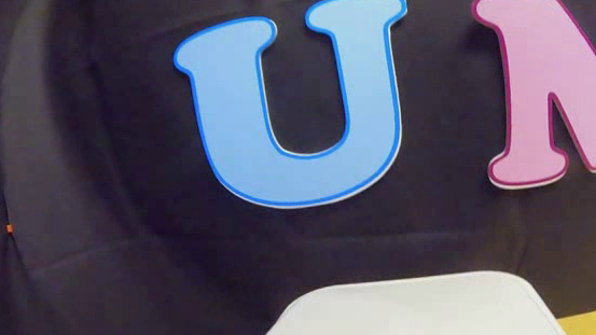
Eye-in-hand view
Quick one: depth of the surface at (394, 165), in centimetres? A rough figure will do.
44 centimetres.
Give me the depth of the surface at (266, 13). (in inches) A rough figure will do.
18 inches.
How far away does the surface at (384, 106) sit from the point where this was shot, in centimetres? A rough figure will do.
43 centimetres.
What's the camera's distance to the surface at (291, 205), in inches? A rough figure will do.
20 inches.
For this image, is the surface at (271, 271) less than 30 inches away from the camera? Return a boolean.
True
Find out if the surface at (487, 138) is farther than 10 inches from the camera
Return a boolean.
True
